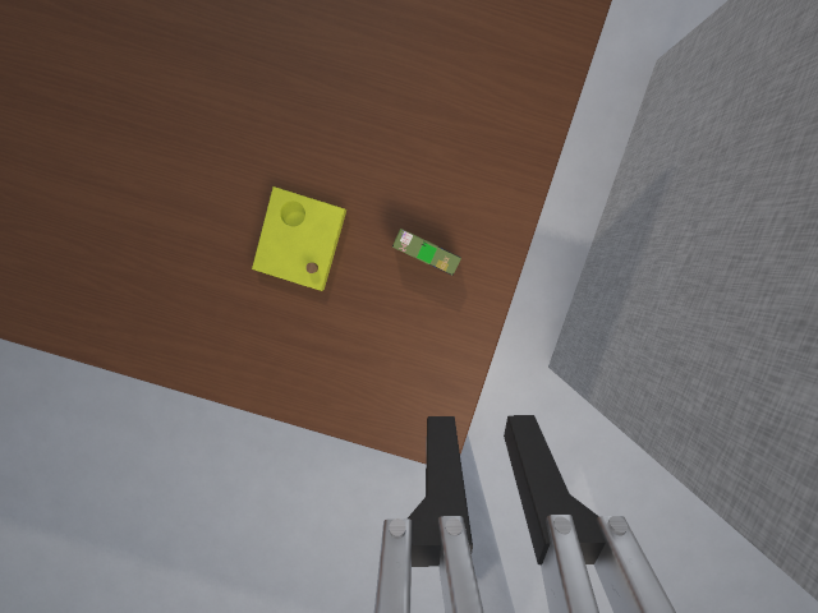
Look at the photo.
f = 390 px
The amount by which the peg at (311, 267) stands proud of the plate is 0.7 centimeters.
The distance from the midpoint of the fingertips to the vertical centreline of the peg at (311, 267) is 12.2 centimeters.
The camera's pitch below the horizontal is 83 degrees.
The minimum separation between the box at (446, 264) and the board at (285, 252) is 4.6 centimeters.
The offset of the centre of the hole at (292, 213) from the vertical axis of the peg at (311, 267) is 4.6 centimeters.
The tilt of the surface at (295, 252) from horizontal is 0 degrees.
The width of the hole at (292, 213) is 2.0 centimeters.
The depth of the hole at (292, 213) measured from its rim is 0.6 centimeters.
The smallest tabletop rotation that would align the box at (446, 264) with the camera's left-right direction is 25 degrees.
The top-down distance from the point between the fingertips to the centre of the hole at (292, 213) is 15.7 centimeters.
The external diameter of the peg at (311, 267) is 0.8 centimeters.
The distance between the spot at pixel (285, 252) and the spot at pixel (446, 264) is 13.0 centimeters.
